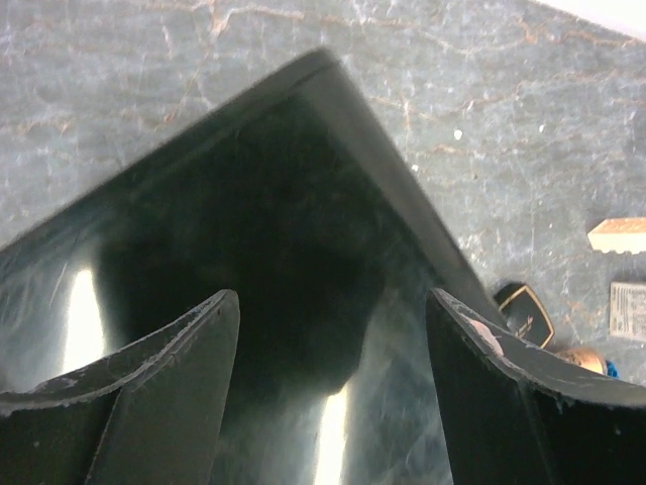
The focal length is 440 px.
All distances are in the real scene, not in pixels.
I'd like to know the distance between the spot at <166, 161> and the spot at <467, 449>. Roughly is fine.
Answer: about 12 cm
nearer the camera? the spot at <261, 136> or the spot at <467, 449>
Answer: the spot at <467, 449>
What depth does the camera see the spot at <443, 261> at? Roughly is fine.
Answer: about 18 cm
